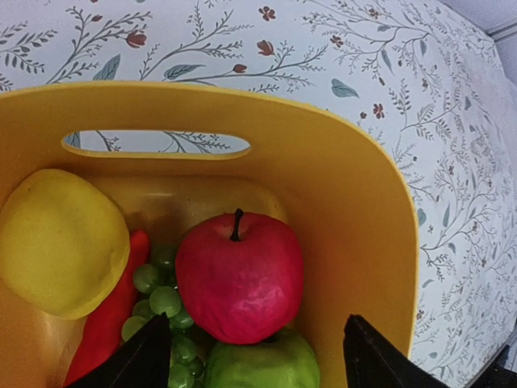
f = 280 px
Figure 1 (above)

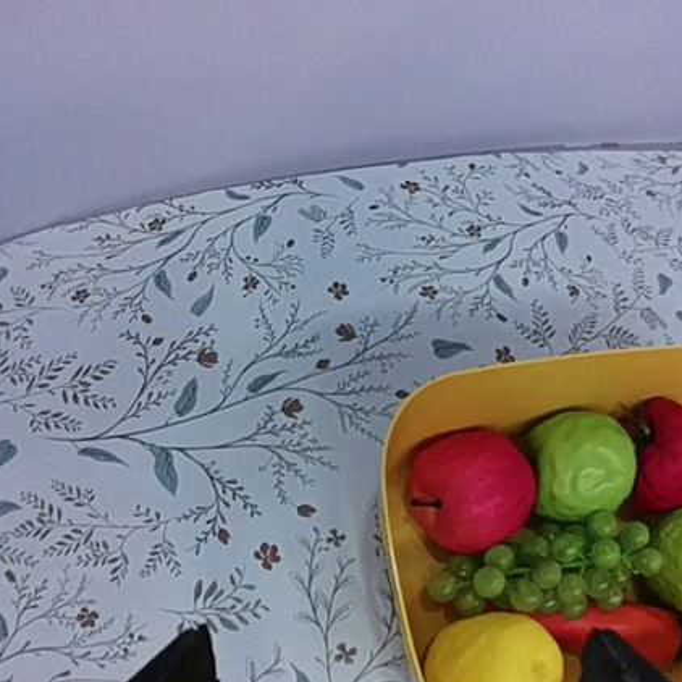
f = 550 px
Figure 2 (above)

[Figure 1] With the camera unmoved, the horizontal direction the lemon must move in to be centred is right.
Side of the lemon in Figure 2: right.
